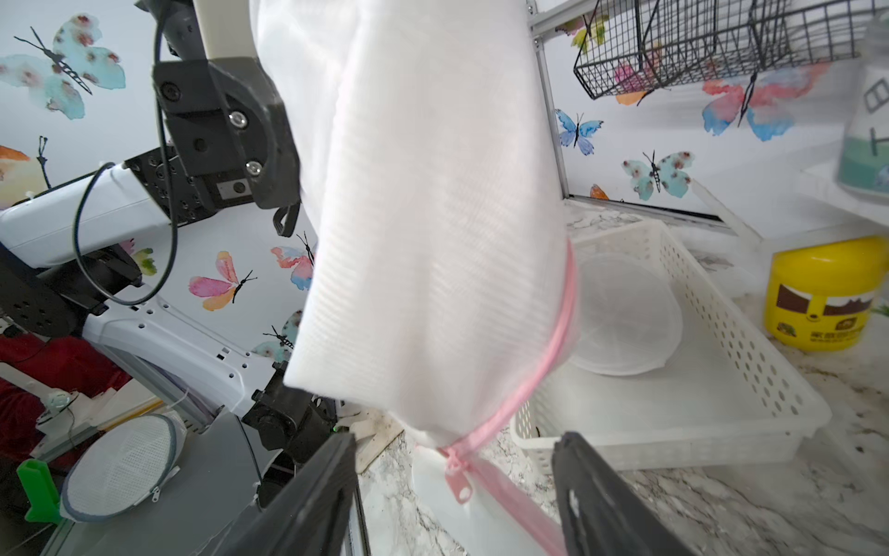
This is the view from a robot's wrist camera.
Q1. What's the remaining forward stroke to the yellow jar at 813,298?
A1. Ignoring sideways offset, the yellow jar at 813,298 is ahead of the fingertips along the tool axis by 20 cm.

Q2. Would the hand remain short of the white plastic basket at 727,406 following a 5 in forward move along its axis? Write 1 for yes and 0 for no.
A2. 1

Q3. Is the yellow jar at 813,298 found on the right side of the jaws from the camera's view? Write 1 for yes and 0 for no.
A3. 1

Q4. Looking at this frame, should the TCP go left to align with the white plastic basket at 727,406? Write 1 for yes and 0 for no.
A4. 0

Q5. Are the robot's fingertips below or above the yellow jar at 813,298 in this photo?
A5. The robot's fingertips appear below the yellow jar at 813,298 in the photo.

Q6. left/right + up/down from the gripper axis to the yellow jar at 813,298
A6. In gripper coordinates, pointing the fingers straight at the yellow jar at 813,298 calls for a shift of 35 cm to the right and 7 cm down.

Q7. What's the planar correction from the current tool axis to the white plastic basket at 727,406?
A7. The sideways and vertical offset from the gripper's axis to the white plastic basket at 727,406 is 30 cm to the right and 18 cm down.

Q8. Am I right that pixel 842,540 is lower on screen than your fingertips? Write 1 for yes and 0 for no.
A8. 1.

